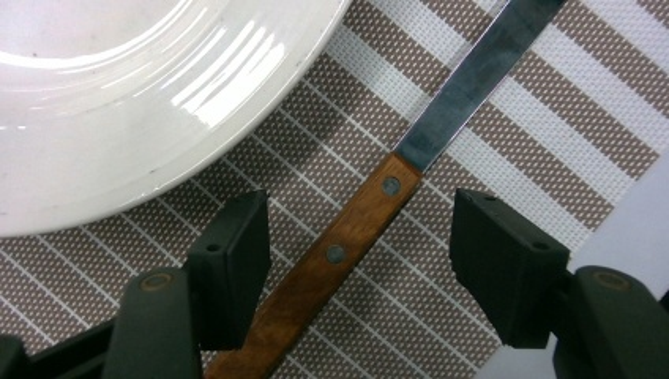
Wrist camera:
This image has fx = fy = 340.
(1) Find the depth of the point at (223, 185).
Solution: 0.120 meters
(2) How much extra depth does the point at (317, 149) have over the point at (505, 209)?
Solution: 0.037 meters
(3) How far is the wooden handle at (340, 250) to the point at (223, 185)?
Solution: 0.047 meters
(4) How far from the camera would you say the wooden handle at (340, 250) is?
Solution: 0.110 meters
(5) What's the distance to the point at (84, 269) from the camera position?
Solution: 0.122 meters
